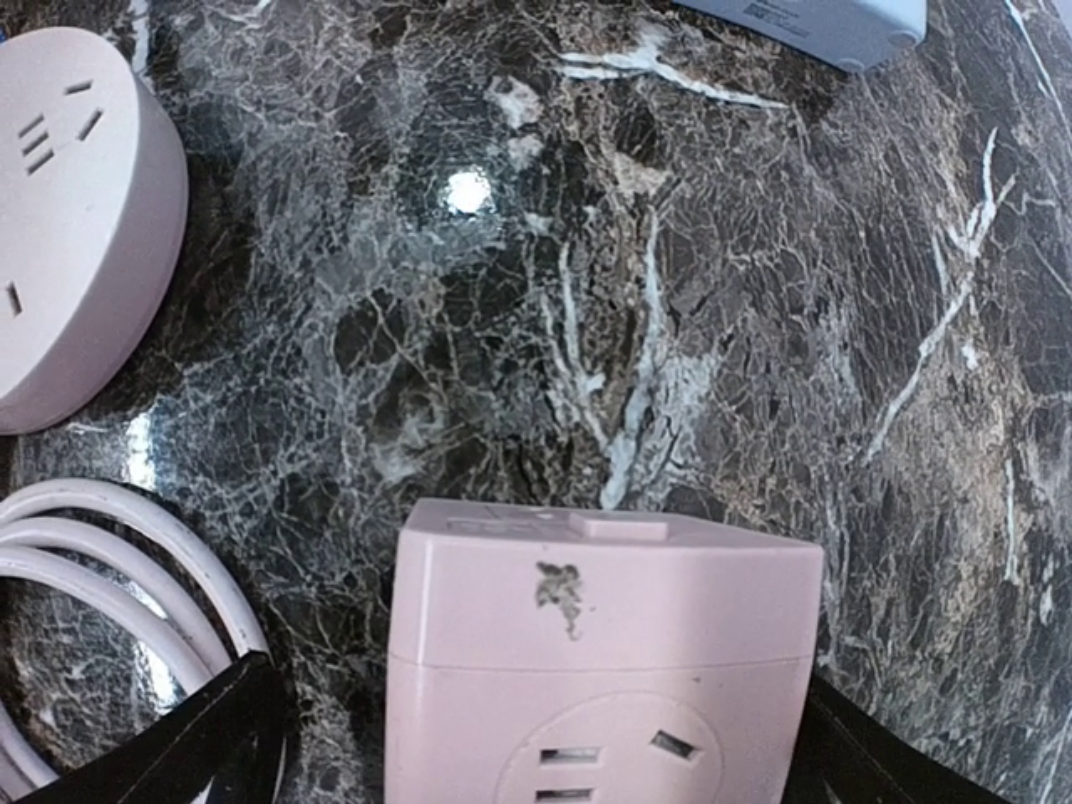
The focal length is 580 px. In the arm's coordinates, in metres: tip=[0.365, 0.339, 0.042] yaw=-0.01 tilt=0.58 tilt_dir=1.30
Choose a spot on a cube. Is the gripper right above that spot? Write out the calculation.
Cube: at (603, 645)
Spot straight below the gripper: (522, 695)
Offset right in the image ≈ 0.005 m
Offset up in the image ≈ 0.020 m
Image right, in the arm's axes = (cos(yaw), sin(yaw)) = (cos(-0.01), sin(-0.01)) = (1.000, -0.010)
Image up, in the arm's axes = (-sin(yaw), cos(yaw)) = (0.010, 1.000)
Move = offset right · image right + offset up · image up = 0.005 · (1.000, -0.010) + 0.020 · (0.010, 1.000) = (0.005, 0.020) m
Goal = tip + move = (0.365, 0.339) + (0.005, 0.020) = (0.370, 0.359) m
Length of the move = √(0.005² + 0.020²) = 0.021 m
Lined up (within 0.02 m)? 0.021 ≥ 0.02, so no
